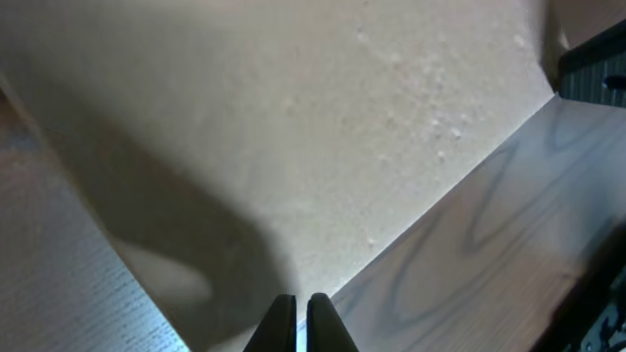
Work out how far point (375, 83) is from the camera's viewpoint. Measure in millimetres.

131 mm

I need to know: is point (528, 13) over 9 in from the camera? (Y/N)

N

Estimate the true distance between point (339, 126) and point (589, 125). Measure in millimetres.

398 mm

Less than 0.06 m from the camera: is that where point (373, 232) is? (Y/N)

N

